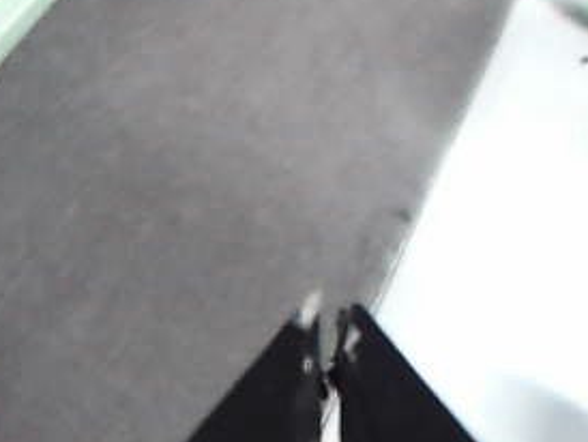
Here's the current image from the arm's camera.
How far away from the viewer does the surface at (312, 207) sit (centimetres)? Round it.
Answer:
48 cm
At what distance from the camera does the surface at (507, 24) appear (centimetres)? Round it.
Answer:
56 cm
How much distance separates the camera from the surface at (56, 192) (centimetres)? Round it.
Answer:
45 cm
